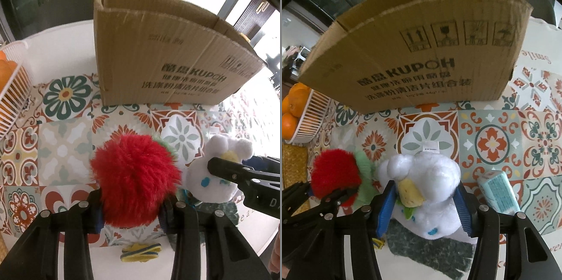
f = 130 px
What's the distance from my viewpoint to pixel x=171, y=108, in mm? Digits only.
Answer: 222
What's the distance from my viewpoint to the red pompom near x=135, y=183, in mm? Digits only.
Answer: 75
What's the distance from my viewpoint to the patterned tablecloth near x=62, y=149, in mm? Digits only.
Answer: 170
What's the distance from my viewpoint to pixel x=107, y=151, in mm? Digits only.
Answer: 84
